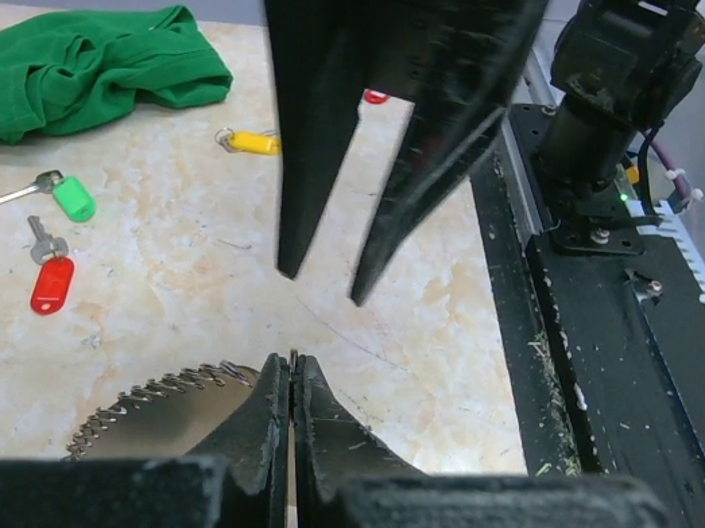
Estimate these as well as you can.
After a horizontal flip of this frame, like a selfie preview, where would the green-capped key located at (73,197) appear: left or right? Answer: Right.
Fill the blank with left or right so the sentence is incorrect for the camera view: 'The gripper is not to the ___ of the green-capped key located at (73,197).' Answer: Right.
